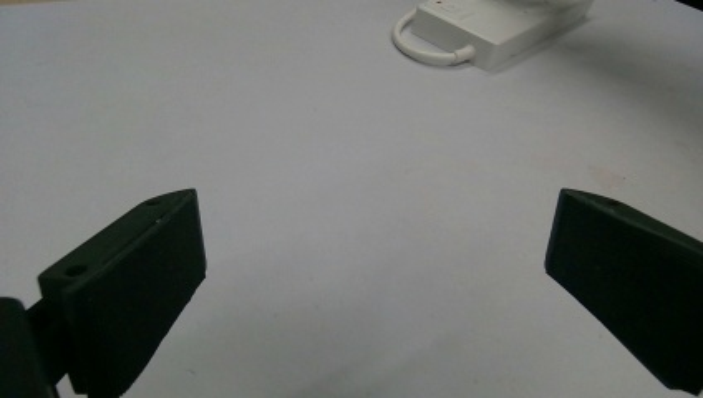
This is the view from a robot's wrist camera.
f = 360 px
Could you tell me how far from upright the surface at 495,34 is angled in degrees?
87°
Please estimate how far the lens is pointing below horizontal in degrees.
49°
